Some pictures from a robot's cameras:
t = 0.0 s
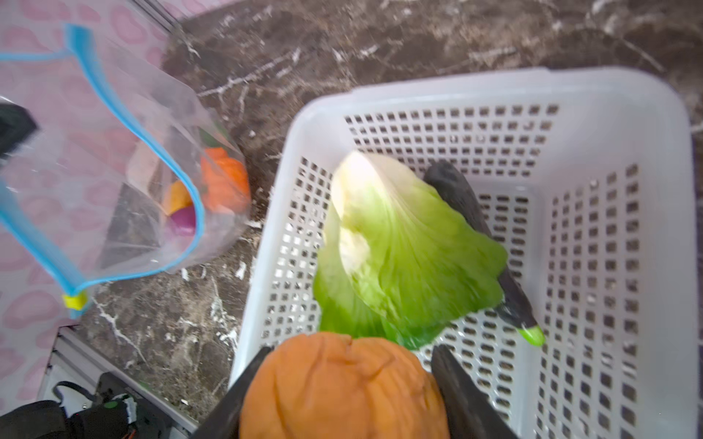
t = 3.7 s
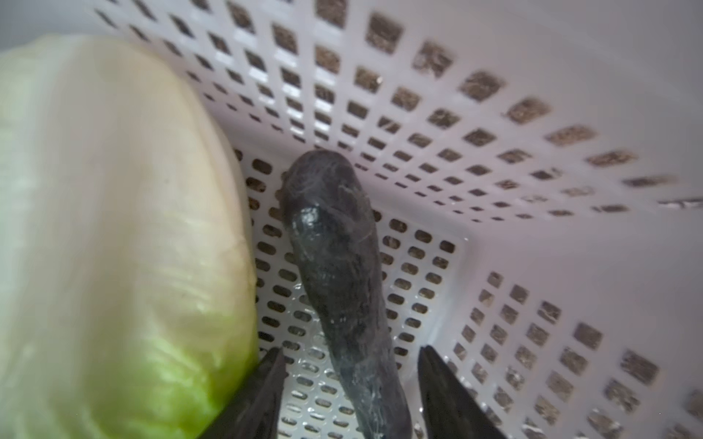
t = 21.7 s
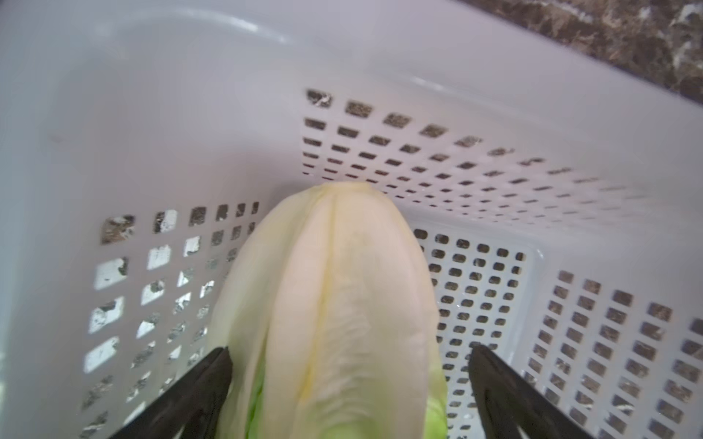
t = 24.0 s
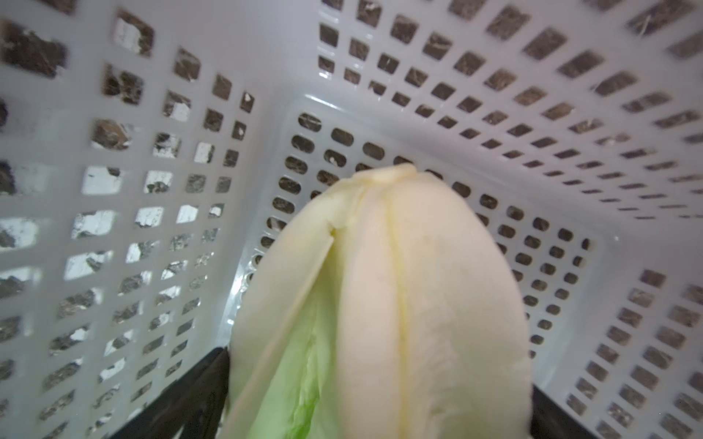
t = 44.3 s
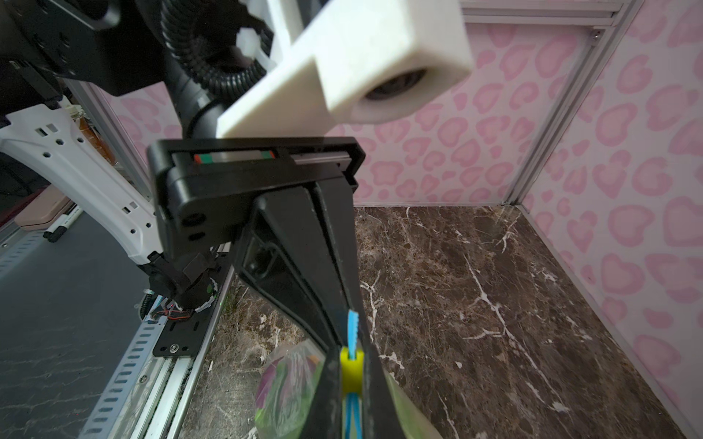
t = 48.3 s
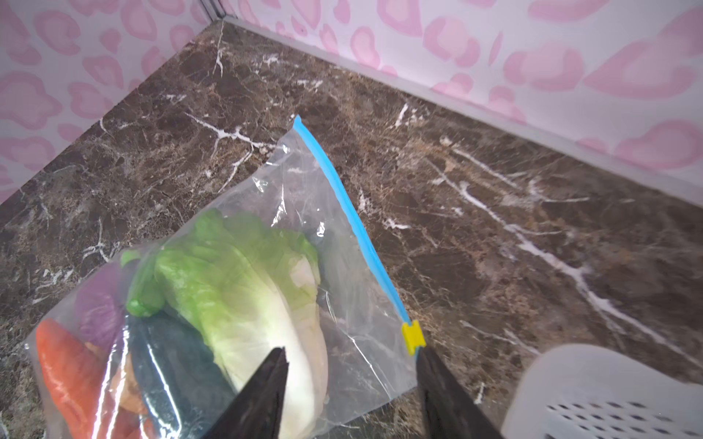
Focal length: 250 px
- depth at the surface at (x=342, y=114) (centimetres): 36.1
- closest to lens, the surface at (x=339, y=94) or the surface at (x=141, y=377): surface at (x=141, y=377)
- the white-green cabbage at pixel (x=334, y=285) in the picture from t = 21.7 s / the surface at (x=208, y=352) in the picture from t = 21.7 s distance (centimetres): 5.8
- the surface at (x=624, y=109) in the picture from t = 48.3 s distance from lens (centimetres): 25.3
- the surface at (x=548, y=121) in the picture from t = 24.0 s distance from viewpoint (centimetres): 7.9
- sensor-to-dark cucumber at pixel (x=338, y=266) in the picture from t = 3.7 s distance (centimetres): 9.5
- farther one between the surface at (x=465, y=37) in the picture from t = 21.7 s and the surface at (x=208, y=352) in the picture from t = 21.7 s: surface at (x=208, y=352) in the picture from t = 21.7 s
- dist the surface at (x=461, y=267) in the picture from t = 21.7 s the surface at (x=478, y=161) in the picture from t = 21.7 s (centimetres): 10.7
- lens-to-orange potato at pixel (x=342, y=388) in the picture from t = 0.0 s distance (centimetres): 6.7
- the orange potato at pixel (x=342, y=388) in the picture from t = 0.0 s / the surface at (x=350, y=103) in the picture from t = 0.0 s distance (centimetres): 20.6
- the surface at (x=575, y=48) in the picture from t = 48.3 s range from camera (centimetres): 24.2
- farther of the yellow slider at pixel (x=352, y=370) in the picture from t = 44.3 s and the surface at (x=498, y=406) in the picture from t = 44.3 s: surface at (x=498, y=406) in the picture from t = 44.3 s
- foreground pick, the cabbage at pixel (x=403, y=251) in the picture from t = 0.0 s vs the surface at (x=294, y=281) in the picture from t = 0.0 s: cabbage at pixel (x=403, y=251) in the picture from t = 0.0 s
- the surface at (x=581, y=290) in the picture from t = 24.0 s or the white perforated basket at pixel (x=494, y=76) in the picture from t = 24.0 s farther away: surface at (x=581, y=290) in the picture from t = 24.0 s
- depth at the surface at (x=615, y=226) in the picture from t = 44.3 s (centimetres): 46.7
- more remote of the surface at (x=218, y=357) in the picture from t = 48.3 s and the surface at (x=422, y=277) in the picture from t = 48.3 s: surface at (x=422, y=277) in the picture from t = 48.3 s
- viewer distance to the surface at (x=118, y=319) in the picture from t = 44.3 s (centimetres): 44.0
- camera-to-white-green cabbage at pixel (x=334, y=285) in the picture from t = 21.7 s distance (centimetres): 8.5
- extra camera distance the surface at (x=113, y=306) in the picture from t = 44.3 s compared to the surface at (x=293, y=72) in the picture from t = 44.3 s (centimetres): 38.8
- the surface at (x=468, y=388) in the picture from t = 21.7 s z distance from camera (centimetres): 18.9
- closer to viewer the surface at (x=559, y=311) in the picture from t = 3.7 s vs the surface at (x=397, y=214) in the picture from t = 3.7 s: surface at (x=559, y=311) in the picture from t = 3.7 s
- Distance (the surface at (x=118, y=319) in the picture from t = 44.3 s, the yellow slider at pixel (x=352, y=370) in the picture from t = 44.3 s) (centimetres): 55.8
